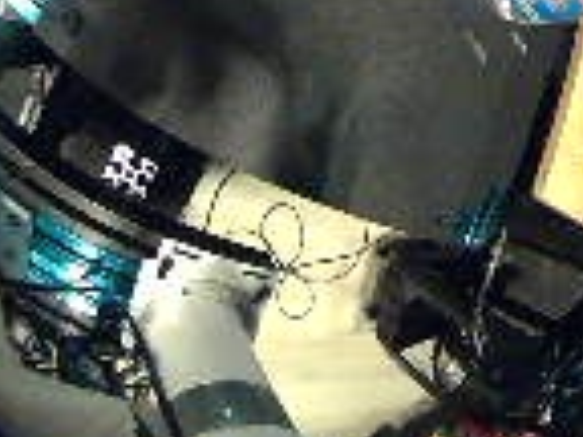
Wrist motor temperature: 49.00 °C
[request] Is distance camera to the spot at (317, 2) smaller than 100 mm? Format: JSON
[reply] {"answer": false}
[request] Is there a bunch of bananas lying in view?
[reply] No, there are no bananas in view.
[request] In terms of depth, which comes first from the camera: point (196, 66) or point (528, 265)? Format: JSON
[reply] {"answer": "point (196, 66)"}
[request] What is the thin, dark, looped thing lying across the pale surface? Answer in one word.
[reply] Cord
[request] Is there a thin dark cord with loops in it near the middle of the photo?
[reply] Yes, there is.
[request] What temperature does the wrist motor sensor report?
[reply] 49.00 °C
